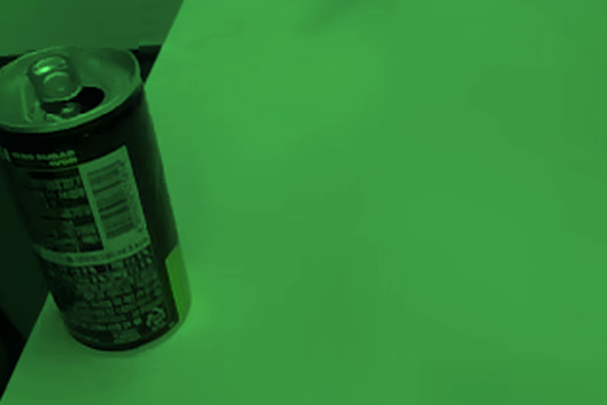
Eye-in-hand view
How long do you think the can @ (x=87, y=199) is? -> 109 mm
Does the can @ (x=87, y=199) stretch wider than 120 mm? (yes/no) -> no
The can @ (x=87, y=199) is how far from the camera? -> 237 mm
